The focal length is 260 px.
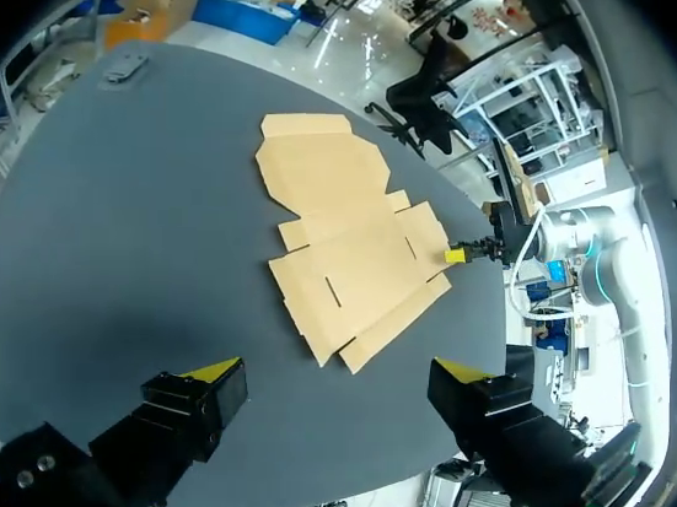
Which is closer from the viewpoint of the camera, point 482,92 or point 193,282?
point 193,282

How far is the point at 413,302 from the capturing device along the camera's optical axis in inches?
17.08

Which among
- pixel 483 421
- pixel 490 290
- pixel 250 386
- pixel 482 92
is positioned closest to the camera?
pixel 483 421

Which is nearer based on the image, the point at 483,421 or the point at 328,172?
the point at 483,421

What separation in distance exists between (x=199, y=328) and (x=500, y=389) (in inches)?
10.66

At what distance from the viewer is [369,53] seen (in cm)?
230.2

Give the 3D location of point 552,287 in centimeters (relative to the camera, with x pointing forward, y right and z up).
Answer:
(297.5, 331.7, -45.2)

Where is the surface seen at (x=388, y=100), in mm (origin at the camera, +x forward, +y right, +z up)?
(1470, 329, 1020)

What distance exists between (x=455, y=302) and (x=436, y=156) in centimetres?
209.7

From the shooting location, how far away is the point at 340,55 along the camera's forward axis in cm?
195.8

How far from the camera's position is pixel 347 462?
281 mm

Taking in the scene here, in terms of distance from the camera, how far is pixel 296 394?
27.9 centimetres

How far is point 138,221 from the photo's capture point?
22.7 cm

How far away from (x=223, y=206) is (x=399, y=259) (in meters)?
0.299

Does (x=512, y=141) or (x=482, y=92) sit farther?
(x=512, y=141)

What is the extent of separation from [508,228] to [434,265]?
0.168 meters

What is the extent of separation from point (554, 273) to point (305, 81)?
2.327m

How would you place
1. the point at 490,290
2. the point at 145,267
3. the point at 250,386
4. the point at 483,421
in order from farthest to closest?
the point at 490,290
the point at 250,386
the point at 145,267
the point at 483,421

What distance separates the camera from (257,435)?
0.235 meters

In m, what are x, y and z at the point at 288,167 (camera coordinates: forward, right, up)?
(0.363, -0.074, 0.128)

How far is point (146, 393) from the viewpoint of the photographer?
0.062m

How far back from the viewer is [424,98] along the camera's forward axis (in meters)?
1.341

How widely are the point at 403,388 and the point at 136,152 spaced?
1.727 ft
